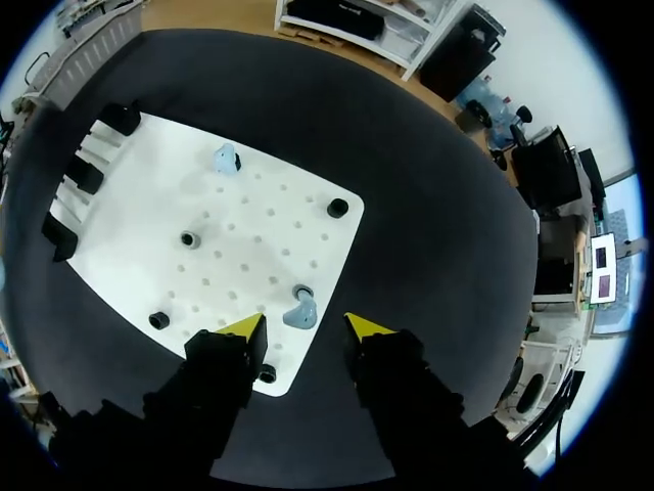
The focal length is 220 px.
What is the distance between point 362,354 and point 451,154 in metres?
0.23

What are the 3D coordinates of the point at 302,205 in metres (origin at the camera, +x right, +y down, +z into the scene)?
(-0.007, -0.023, 0.149)

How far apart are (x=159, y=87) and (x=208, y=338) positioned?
0.25 metres

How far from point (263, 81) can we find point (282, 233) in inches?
6.09

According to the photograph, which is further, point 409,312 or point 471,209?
point 471,209

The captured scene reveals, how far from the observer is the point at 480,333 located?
17.0 cm

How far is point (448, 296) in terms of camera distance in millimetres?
167

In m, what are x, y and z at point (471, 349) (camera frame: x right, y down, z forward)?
(0.173, 0.120, 0.165)

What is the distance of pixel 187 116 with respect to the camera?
147 millimetres

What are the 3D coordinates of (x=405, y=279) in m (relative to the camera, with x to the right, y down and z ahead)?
(0.074, 0.033, 0.160)

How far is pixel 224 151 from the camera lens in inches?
4.28

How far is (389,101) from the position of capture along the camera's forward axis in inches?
7.54

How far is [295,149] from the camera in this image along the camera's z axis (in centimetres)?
15.9

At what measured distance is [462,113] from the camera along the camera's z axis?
1190mm

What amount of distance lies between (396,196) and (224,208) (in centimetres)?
13.5

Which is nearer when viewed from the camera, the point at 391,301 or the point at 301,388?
the point at 301,388

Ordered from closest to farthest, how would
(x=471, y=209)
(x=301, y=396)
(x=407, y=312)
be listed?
(x=301, y=396) < (x=407, y=312) < (x=471, y=209)

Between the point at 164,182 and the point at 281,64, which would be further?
the point at 281,64

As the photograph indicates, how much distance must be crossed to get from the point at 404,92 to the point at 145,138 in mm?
281

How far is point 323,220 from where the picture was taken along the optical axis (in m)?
0.15

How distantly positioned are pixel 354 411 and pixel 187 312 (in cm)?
15.2

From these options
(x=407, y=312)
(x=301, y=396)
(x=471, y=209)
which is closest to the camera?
(x=301, y=396)

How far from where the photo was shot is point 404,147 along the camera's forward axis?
0.18 meters
